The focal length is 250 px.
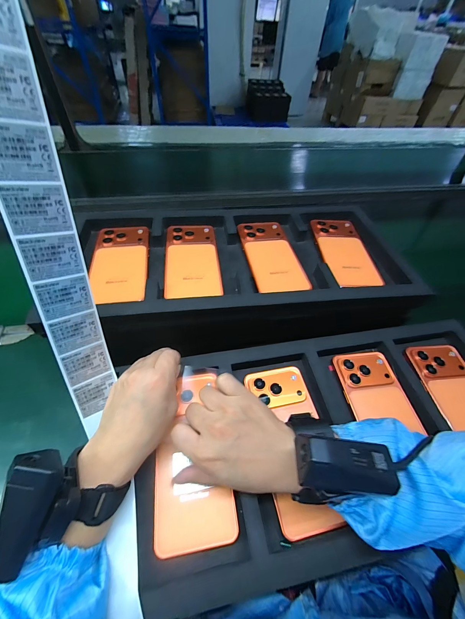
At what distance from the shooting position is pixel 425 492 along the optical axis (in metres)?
0.181

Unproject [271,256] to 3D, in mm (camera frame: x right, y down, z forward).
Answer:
(58, -78, 378)

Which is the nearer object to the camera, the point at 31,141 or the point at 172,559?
the point at 31,141

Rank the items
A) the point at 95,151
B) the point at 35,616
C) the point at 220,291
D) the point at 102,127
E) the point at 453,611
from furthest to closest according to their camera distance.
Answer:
the point at 102,127 > the point at 95,151 > the point at 453,611 > the point at 220,291 > the point at 35,616

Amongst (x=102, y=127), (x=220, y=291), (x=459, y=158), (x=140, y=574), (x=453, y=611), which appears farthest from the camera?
(x=459, y=158)

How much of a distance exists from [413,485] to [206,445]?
0.531 feet

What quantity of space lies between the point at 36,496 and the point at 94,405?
0.336 feet

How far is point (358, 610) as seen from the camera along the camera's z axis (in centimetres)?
33.1

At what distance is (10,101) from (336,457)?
0.319 metres

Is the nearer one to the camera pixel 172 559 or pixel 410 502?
pixel 410 502

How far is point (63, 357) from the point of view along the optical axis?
24.4 centimetres

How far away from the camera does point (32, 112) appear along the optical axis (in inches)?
6.78

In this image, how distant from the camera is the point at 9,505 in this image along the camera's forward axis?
16.6 cm

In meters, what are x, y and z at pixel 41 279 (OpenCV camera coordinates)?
(-0.160, -0.025, 0.212)

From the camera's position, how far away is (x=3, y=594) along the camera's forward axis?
6.44 inches

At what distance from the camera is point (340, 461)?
6.74 inches

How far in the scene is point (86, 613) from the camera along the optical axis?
17.2 cm

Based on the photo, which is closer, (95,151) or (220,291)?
(220,291)

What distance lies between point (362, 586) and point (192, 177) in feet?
9.208

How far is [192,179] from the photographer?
252.4 centimetres

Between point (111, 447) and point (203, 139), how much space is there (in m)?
1.871

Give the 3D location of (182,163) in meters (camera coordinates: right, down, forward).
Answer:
(-0.474, -1.392, 2.421)

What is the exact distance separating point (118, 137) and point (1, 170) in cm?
129.8
